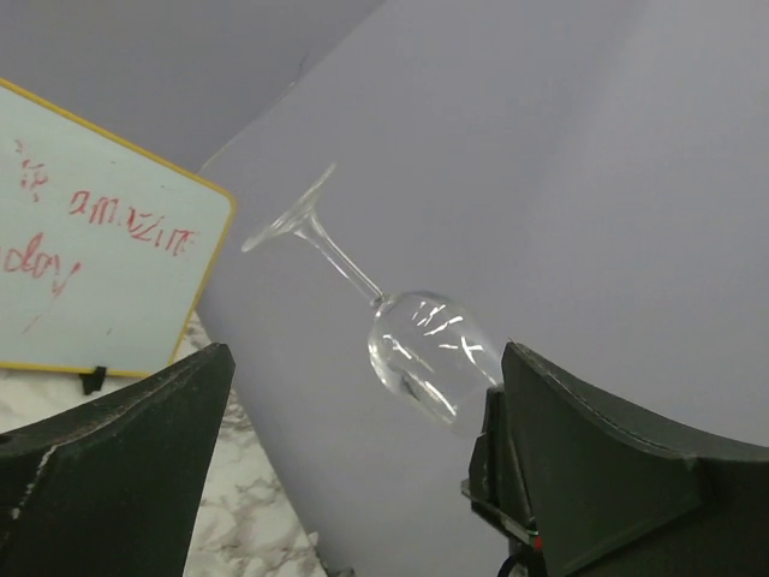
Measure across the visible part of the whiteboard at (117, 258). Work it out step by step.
True span: about 29.8 cm
Edge pixels: (117, 137), (117, 374)
Span in pixels = 374 - 137 = 237 px
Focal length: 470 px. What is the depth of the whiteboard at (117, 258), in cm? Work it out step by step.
Distance from the camera = focal length * true span / span in pixels = 470 * 29.8 / 237 = 59.1 cm
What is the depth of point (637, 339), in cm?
61.1
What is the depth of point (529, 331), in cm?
66.5
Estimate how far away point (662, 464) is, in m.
0.063
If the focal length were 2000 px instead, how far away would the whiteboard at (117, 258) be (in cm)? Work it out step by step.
Distance from the camera = focal length * true span / span in pixels = 2000 * 29.8 / 237 = 251.5 cm
